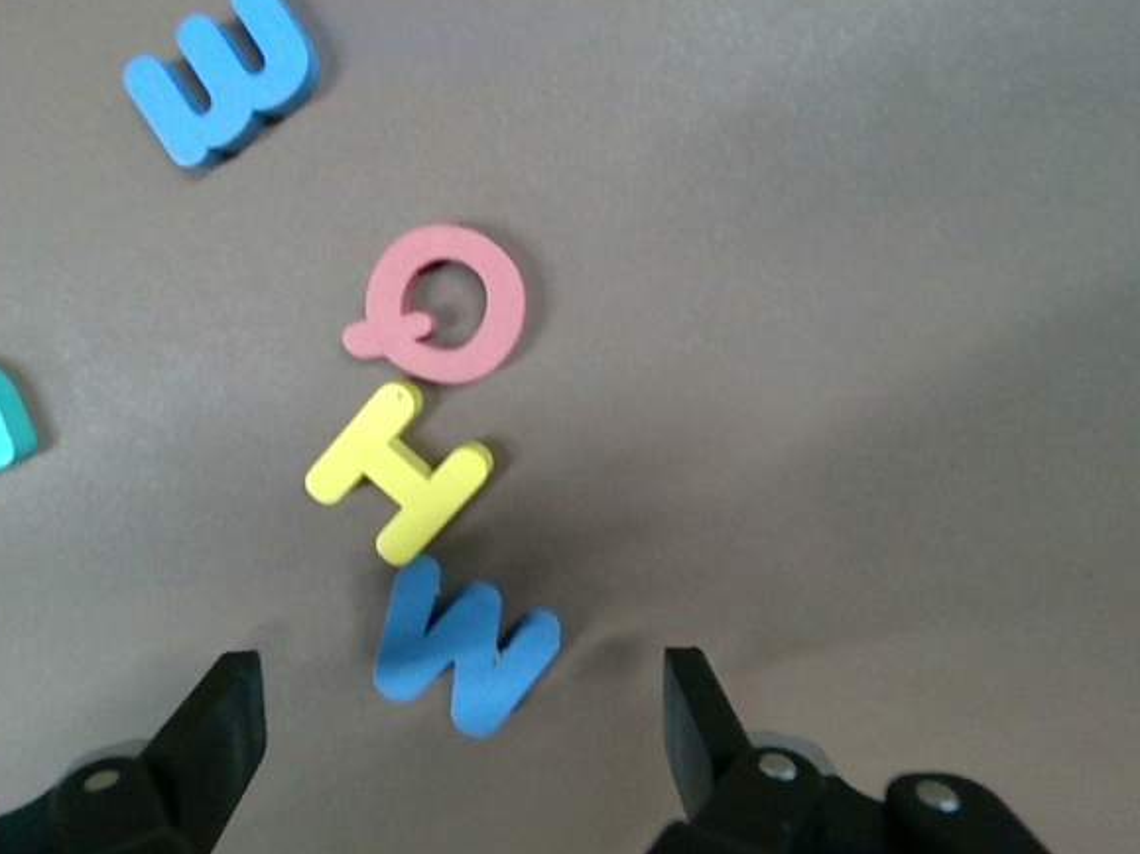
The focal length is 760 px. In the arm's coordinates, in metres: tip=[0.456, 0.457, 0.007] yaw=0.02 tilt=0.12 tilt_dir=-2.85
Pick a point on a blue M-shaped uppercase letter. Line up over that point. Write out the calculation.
Blue M-shaped uppercase letter: at (197, 138)
Where the gripper would land: (466, 659)
Error right in the image ≈ -0.052 m
Error up in the image ≈ 0.111 m
Image right, in the arm's axes = (cos(yaw), sin(yaw)) = (cos(0.02), sin(0.02)) = (1.000, 0.020)
Image up, in the arm's axes = (-sin(yaw), cos(yaw)) = (-0.020, 1.000)
Move = error right × image right + error up × image up = -0.052 × (1.000, 0.020) + 0.111 × (-0.020, 1.000) = (-0.054, 0.110) m
New position = tip + move = (0.456, 0.457) + (-0.054, 0.110) = (0.402, 0.567) m
Distance to move = √((-0.054)² + 0.110²) = 0.123 m
Lined up already (within 0.02 m)? 0.123 ≥ 0.02, so no
